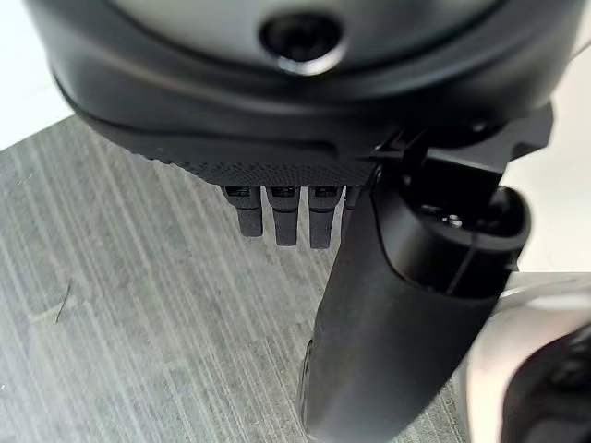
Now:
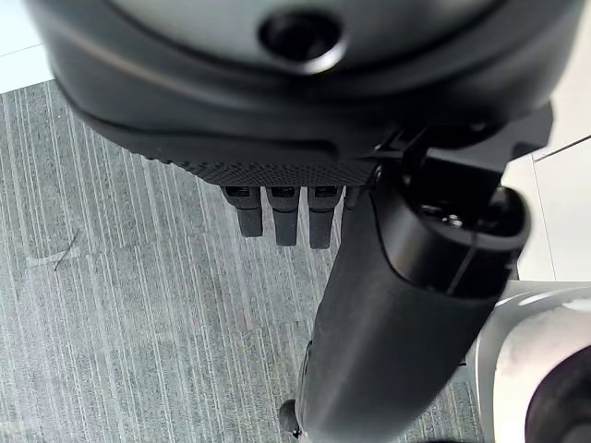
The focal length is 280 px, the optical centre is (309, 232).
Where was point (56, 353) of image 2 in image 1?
[74, 401]
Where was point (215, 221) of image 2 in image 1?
[200, 244]
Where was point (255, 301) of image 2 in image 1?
[254, 312]
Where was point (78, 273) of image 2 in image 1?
[79, 321]
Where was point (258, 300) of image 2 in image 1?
[257, 311]
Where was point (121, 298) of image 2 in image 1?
[125, 336]
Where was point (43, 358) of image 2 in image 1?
[63, 408]
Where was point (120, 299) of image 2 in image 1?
[124, 337]
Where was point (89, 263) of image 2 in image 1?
[87, 309]
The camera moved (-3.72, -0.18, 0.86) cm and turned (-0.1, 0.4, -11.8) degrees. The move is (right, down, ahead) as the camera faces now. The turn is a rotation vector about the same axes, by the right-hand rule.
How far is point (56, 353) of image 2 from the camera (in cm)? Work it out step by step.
Match in image 1: (74, 401)
Lens distortion: small
Corrected for the turn = (74, 401) rotated by (0.1, -0.4, 11.8) degrees = (41, 349)
Disparity in x = 41 − 56 = -15 px
Pixels from centre = 41 − 309 = -268 px
Depth = (focal length × move right − pixels from centre × move ahead) / disparity = (280 × (-3.72) − (-268) × 0.86) / (-15) = (-1041.6 − (-230.48)) / (-15) = -811.12 / (-15) = 54.1 cm
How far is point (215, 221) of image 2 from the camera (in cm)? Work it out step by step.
Match in image 1: (200, 244)
Lens distortion: small
Corrected for the turn = (200, 244) rotated by (0.1, -0.4, 11.8) degrees = (198, 221)
Disparity in x = 198 − 215 = -17 px
Pixels from centre = 198 − 309 = -111 px
Depth = (focal length × move right − pixels from centre × move ahead) / disparity = (280 × (-3.72) − (-111) × 0.86) / (-17) = (-1041.6 − (-95.46)) / (-17) = -946.14 / (-17) = 55.7 cm
